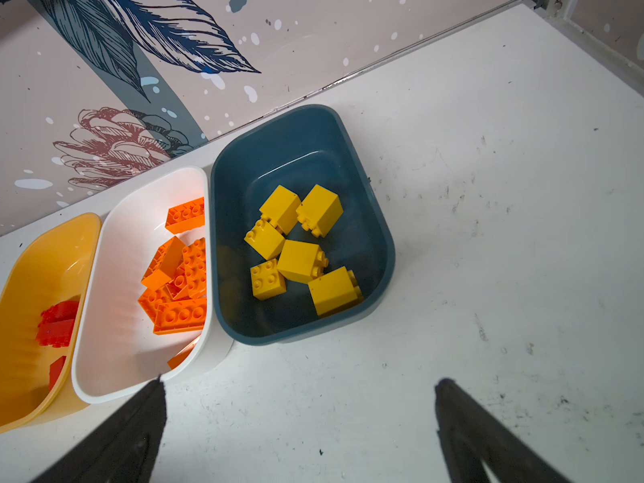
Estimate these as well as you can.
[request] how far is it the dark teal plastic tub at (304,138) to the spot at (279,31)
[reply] 0.176 meters
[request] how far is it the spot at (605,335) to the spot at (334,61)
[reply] 0.445 meters
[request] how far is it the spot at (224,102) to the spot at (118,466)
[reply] 0.490 meters
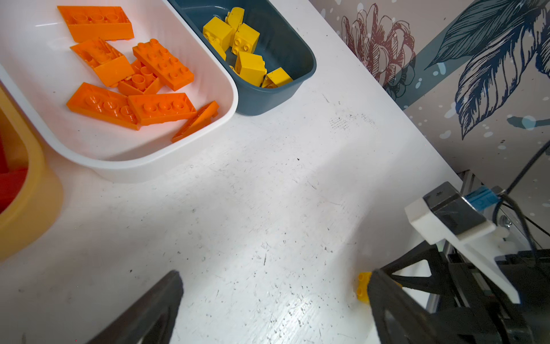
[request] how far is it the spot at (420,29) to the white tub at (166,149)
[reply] 0.597 meters
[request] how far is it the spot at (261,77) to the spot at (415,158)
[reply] 0.373 meters
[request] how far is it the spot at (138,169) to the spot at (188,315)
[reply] 0.131 meters
